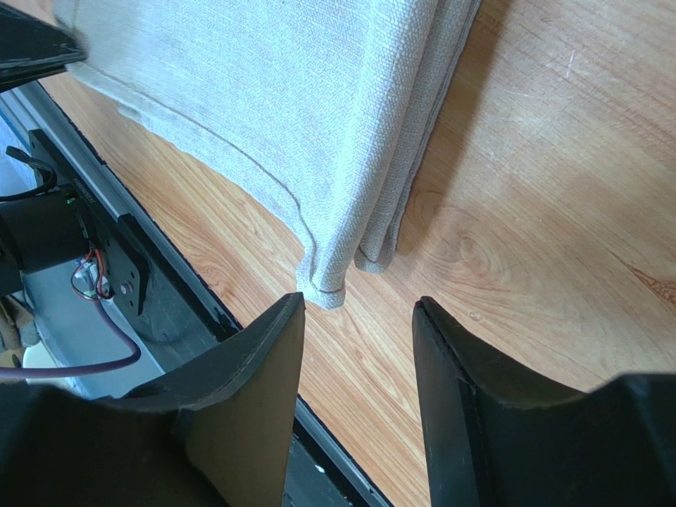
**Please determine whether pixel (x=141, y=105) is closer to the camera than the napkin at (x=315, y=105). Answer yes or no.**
no

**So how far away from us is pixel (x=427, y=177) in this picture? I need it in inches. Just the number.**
6.5

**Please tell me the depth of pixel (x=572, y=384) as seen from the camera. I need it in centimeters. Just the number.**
15.5

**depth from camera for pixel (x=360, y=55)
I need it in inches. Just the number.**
6.5

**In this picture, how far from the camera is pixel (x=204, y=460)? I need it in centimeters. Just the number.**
5.9

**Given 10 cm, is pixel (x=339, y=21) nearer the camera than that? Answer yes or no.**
no

